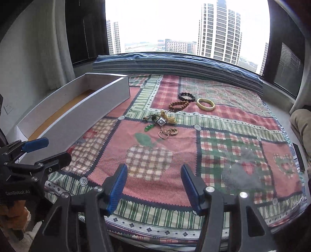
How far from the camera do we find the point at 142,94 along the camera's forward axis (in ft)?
1.619

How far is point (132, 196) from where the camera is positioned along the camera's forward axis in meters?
0.210

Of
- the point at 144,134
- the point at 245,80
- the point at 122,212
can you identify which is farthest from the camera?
the point at 245,80

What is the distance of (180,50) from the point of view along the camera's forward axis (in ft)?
2.195

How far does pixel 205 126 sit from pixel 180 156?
144 mm

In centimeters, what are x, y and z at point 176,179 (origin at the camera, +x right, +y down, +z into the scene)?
(4.8, 9.8, 23.8)

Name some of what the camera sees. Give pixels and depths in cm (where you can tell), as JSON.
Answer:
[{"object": "black bead bracelet", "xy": [187, 96]}, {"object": "green charm", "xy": [149, 127], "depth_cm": 35.1}, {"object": "cream bangle", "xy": [205, 104]}, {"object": "brown wooden bead bracelet", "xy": [178, 105]}]

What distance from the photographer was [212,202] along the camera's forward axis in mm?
60

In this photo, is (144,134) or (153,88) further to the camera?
(153,88)

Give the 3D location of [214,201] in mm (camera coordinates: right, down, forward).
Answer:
(38, 43, 60)

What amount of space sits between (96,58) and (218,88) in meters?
0.946

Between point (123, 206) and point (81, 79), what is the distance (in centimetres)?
62.2

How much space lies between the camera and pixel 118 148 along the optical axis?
301mm

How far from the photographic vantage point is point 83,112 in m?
0.308

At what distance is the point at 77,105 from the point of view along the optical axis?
285 millimetres

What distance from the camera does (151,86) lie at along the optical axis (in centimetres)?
54.7

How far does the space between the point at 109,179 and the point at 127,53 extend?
876 millimetres

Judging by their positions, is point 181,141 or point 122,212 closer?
point 122,212
